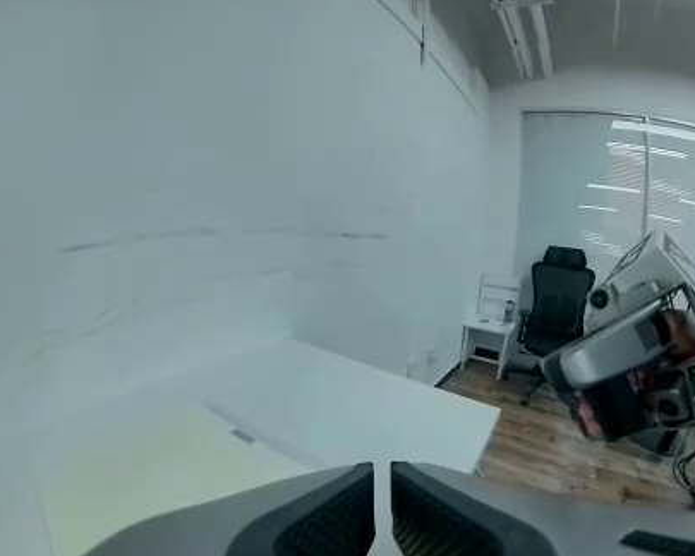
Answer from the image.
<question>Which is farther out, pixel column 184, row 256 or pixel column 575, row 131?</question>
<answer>pixel column 575, row 131</answer>
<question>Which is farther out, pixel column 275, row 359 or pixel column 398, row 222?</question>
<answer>pixel column 398, row 222</answer>
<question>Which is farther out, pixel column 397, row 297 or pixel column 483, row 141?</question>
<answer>pixel column 483, row 141</answer>
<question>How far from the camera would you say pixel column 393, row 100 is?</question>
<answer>107.6cm</answer>
